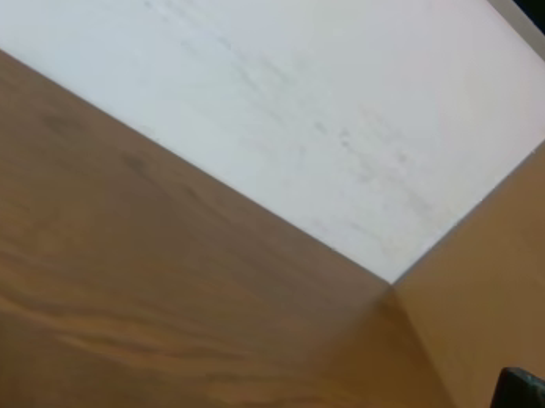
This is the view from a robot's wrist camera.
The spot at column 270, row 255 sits 57 cm from the camera.
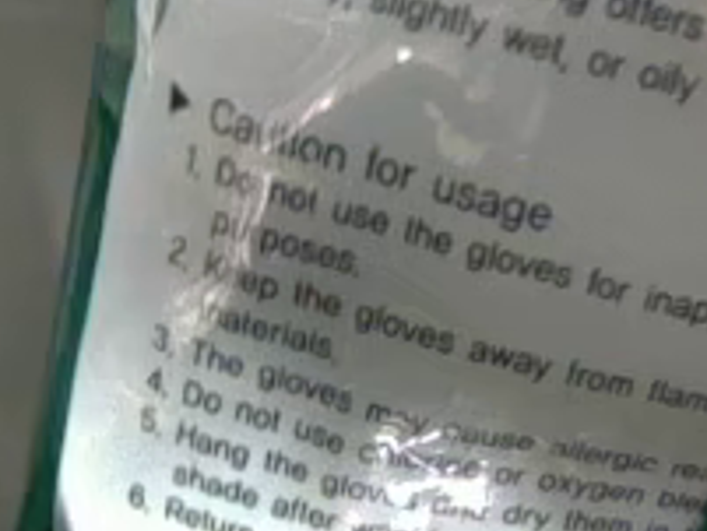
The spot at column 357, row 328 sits 9 cm from the camera.
